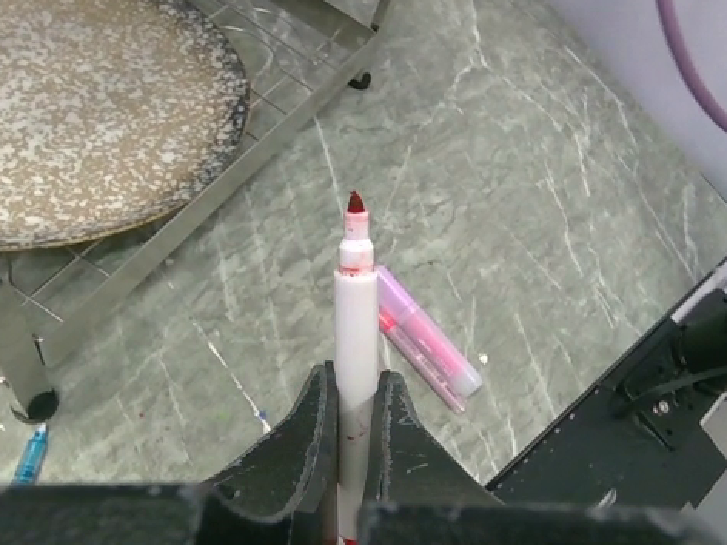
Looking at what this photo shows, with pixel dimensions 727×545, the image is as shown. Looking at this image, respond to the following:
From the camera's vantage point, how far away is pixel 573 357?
0.501 m

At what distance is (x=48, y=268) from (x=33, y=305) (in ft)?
0.084

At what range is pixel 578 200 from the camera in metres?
0.601

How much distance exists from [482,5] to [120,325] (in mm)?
551

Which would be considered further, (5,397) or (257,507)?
(5,397)

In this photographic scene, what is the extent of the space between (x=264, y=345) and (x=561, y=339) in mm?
254

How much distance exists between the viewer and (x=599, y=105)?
695 mm

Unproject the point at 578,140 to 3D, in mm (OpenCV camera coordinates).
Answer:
(232, -141, 648)

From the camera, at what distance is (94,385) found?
367 millimetres

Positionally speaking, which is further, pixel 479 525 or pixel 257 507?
pixel 257 507

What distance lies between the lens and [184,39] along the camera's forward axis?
0.462m

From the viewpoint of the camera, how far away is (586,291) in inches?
21.38

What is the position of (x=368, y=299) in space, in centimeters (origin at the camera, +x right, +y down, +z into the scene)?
(0.1, 0.5, 11.9)

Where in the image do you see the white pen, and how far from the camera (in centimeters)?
(358, 300), 11.8 centimeters

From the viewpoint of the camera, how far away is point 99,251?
38.4cm

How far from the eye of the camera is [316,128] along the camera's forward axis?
0.527 m

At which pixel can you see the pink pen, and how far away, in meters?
(424,342), 0.441 meters

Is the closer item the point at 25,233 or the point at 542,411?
the point at 25,233

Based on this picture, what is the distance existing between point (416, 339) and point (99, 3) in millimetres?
340
